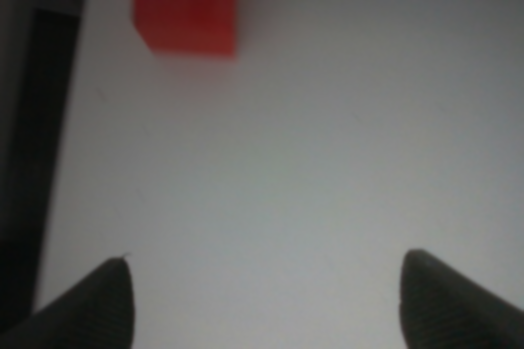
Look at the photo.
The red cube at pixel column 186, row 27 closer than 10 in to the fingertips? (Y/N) Y
